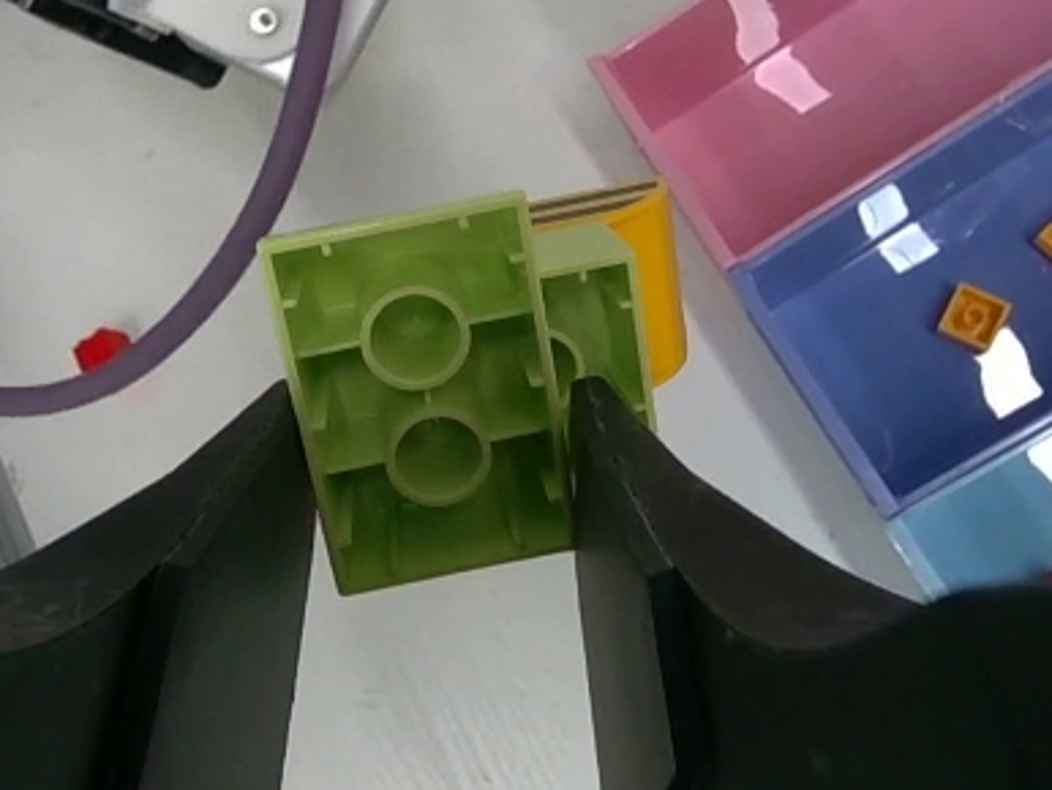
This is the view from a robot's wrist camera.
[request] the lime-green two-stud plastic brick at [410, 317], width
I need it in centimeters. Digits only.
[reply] 3.1
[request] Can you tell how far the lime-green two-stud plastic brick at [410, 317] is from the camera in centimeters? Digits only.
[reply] 13.1
